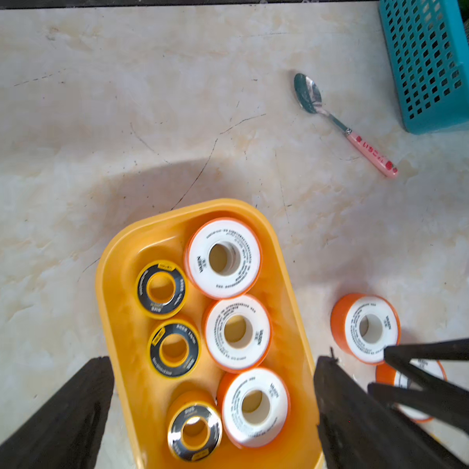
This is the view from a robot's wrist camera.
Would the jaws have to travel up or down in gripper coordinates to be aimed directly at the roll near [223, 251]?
down
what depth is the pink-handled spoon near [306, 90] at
320 mm
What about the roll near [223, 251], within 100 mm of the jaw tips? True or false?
false
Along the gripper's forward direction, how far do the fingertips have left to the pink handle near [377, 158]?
267 mm
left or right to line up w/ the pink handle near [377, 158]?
right
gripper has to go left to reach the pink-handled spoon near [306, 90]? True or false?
false
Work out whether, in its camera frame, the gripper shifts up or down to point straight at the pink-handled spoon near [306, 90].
up
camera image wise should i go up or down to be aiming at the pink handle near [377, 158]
up
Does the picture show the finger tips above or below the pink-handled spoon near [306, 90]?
below
